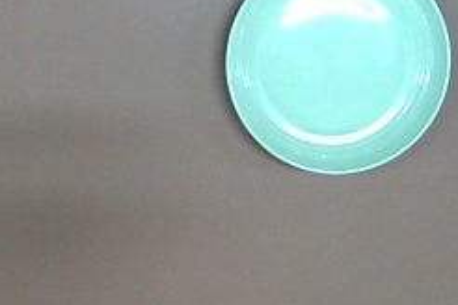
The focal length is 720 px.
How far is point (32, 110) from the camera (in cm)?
65.3
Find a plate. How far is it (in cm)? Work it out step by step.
Location: (339, 38)
Edges: (226, 61), (449, 61)
Apparent span = 449 − 226 = 223 px
True span ≈ 19.7 cm
Distance = focal length × true span / apparent span = 720 × 19.7 / 223 = 63.6 cm
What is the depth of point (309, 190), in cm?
66.2
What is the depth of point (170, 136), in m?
0.656
